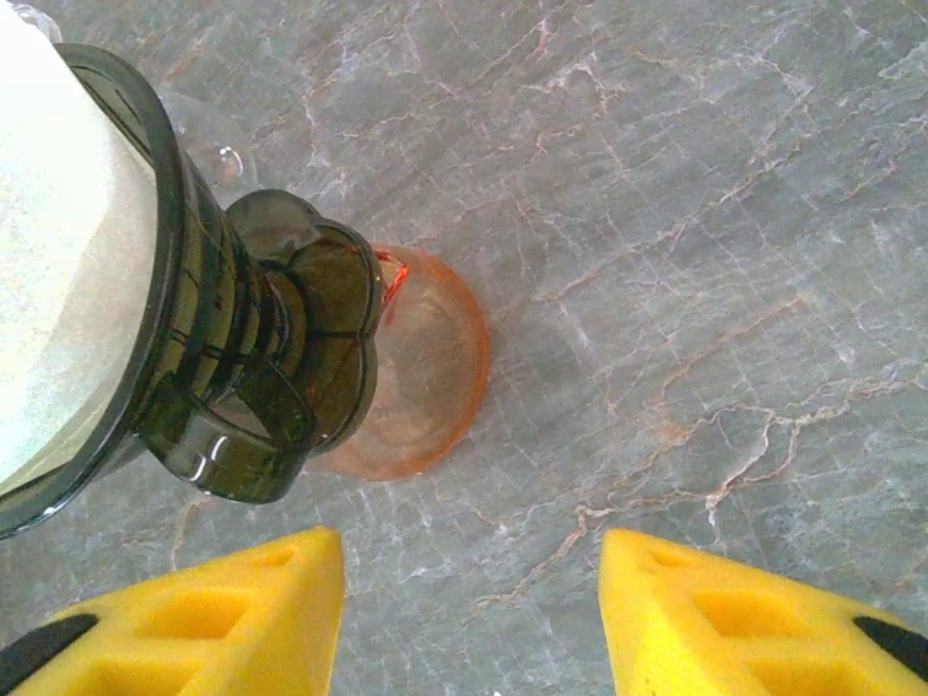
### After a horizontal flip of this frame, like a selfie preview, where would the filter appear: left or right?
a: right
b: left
a

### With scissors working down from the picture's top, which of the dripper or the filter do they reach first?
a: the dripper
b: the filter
b

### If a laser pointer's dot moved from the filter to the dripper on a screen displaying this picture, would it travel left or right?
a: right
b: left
a

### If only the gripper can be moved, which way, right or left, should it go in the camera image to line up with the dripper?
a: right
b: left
b

